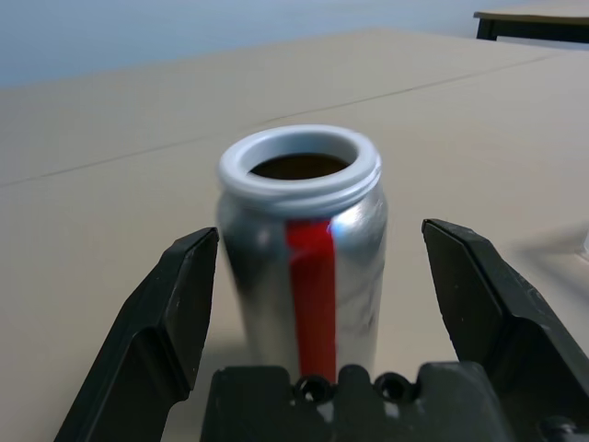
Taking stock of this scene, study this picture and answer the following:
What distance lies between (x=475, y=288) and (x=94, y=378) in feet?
0.28

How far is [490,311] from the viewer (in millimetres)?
82

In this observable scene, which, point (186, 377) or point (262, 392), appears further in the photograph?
point (186, 377)

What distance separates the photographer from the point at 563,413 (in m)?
0.07

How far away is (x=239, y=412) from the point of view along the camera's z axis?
59 millimetres

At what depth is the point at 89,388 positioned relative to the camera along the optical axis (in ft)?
0.22

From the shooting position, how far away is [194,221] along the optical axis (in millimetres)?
302

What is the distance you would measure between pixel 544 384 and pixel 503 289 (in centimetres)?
2.0

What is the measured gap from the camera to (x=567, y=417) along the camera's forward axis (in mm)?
65

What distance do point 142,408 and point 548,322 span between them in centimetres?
8.5

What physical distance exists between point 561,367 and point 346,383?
40 millimetres

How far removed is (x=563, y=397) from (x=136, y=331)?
0.274 feet

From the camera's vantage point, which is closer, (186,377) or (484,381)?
(484,381)

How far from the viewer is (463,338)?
3.73 inches

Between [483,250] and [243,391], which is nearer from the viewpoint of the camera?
[243,391]

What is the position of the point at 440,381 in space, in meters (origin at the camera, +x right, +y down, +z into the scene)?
(0.025, 0.028, 0.063)

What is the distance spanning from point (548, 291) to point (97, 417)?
0.23 meters

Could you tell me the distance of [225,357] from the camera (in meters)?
0.19

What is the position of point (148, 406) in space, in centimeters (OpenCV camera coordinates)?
(-3.2, 4.0, 7.8)

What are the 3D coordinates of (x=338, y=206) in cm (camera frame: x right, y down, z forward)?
(1.1, -0.5, 9.7)

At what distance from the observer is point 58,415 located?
0.577 feet
